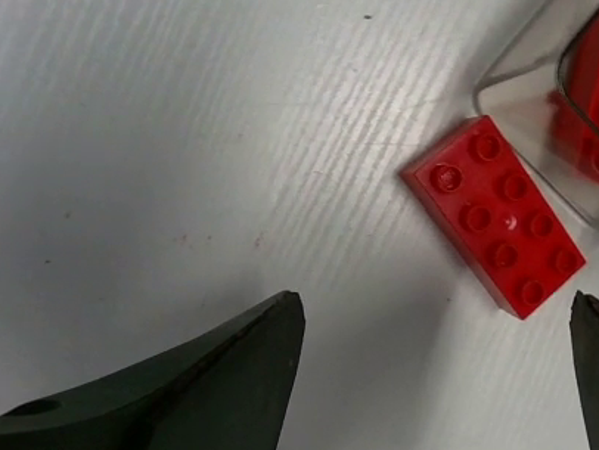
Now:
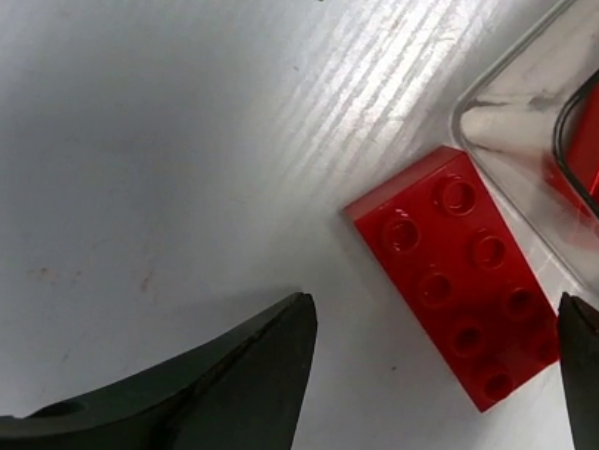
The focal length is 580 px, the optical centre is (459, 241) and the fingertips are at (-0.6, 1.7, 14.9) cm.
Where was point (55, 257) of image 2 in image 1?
[192, 226]
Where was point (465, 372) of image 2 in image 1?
[506, 284]
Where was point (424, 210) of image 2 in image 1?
[463, 160]
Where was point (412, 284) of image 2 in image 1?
[459, 216]
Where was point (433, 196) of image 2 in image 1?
[468, 149]
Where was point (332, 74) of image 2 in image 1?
[381, 71]
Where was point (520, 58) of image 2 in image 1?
[518, 44]
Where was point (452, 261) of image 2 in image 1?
[488, 196]
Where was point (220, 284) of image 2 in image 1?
[313, 237]
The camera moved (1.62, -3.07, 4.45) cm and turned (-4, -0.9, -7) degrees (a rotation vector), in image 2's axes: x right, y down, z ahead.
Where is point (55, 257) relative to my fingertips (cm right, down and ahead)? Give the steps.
Same point in image 1: (192, 226)
Lens distortion: small
Corrected for the turn = (192, 226) rotated by (4, 0.9, 7) degrees = (208, 154)
Parallax in x = 208 - 55 = 153 px
Pixels from centre = 208 - 459 = -251 px
Depth = (focal length · move right - pixels from centre · move ahead) / parallax = (580 · 1.62 - (-251) · 4.45) / 153 = (939.6 - (-1116.95)) / 153 = 2056.55 / 153 = 13.4 cm
Right of the camera = (x - centre x) · depth / focal length = (55 - 459) · 13.4 / 580 = -9.3 cm
Down from the camera = (y - centre y) · depth / focal length = (257 - 241) · 13.4 / 580 = 0.4 cm
Offset = (right, down, depth) - fingertips = (-9.3, 0.4, 13.4) - (-0.6, 1.7, 14.9) = (-8.7, -1.3, -1.5) cm
Between the fingers? no
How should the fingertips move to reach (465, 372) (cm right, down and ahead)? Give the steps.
Same point in image 1: (506, 284)
Lens distortion: small
Corrected for the turn = (506, 284) rotated by (4, 0.9, 7) degrees = (512, 250)
Parallax in y = 250 - 372 = -122 px
Pixels from centre = 250 - 241 = 9 px
Depth = (focal length · move down - pixels from centre · move ahead) / parallax = (580 · (-3.07) - 9 · 4.45) / (-122) = (-1780.6 - 40.05) / (-122) = -1820.65 / (-122) = 14.9 cm
Right of the camera = (x - centre x) · depth / focal length = (465 - 459) · 14.9 / 580 = 0.2 cm
Down from the camera = (y - centre y) · depth / focal length = (372 - 241) · 14.9 / 580 = 3.4 cm
Offset = (right, down, depth) - fingertips = (0.2, 3.4, 14.9) - (-0.6, 1.7, 14.9) = (0.8, 1.7, 0.0) cm
Between the fingers? maybe
